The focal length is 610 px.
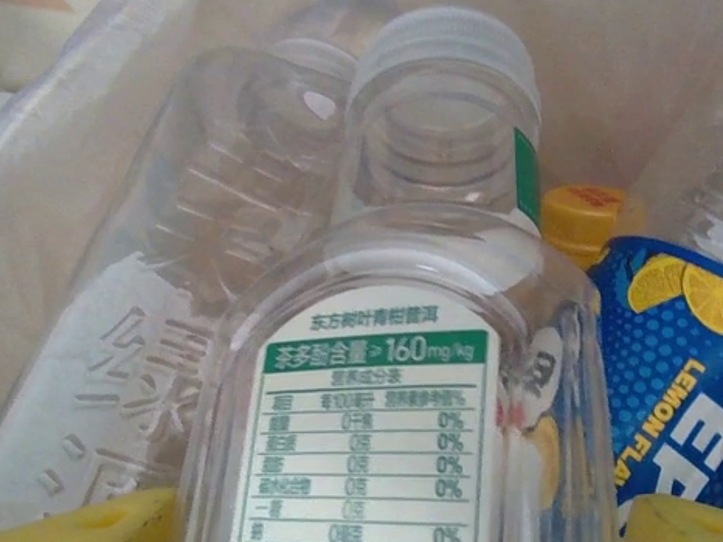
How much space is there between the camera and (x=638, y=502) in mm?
86

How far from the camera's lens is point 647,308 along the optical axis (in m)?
0.124

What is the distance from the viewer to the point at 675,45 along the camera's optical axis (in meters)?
0.171

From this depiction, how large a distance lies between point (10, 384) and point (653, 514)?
0.146 m

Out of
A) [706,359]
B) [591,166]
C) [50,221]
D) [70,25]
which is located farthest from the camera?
[70,25]

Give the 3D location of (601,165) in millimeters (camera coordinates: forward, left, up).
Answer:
(234, -93, 41)

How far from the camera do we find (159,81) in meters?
0.167

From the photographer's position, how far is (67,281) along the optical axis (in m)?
0.166

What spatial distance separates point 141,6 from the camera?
0.160 metres

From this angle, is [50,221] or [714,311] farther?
[50,221]

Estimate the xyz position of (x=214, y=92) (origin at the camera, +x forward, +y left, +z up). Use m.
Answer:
(0.179, 0.041, 0.051)

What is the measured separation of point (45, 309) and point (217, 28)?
8.7 centimetres

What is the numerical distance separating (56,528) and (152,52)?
12.4cm

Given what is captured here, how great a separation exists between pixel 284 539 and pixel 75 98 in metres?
0.129

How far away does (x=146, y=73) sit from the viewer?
0.539 feet

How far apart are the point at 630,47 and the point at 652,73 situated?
1.2cm

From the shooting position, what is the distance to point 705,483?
11.3 cm

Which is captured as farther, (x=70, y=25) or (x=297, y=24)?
(x=70, y=25)

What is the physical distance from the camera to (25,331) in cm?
15.8

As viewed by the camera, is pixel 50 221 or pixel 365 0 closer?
pixel 50 221

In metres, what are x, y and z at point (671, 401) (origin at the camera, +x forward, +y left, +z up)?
(0.115, -0.061, -0.026)

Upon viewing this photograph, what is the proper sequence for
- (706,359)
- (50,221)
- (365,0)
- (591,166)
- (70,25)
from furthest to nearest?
(70,25) → (591,166) → (365,0) → (50,221) → (706,359)

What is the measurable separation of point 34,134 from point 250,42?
6.2cm
